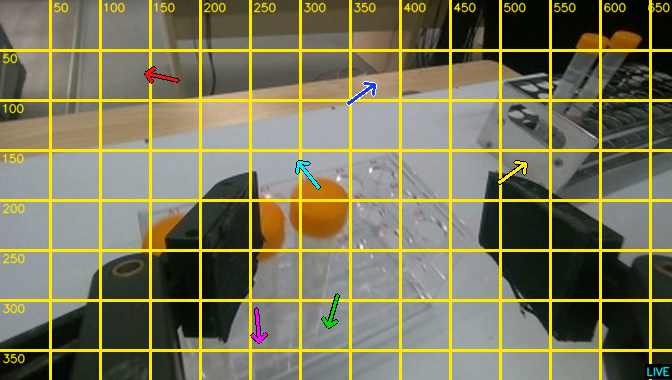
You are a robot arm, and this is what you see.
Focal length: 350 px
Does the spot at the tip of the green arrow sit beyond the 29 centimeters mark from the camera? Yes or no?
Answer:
No.
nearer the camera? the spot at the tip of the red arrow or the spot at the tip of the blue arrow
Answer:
spot at the tip of the blue arrow
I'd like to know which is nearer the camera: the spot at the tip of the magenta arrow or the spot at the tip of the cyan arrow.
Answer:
spot at the tip of the magenta arrow
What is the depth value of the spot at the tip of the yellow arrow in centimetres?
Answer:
33.8
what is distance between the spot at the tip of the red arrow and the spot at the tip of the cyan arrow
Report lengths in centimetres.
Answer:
185.7
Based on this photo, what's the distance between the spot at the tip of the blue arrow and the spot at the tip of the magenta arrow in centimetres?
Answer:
42.3
